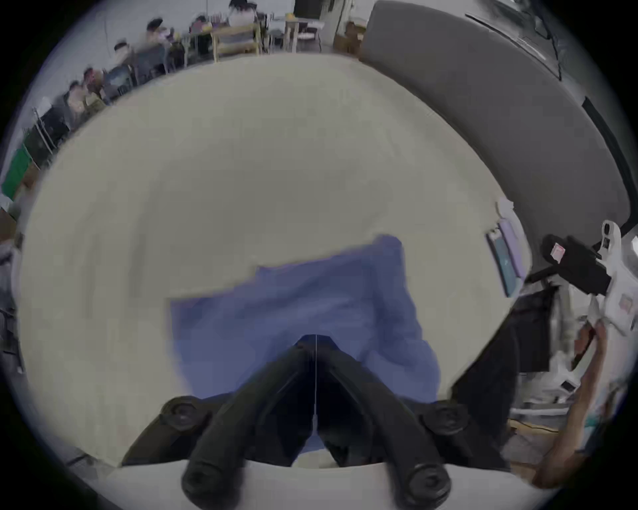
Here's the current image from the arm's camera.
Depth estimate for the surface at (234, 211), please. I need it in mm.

224 millimetres.

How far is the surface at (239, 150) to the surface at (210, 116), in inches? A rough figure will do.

7 inches.

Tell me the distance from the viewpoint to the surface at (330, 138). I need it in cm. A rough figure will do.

31 centimetres.

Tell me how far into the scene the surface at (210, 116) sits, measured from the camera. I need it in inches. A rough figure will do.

12 inches.

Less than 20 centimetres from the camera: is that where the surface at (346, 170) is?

No.

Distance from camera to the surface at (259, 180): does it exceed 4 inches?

Yes.

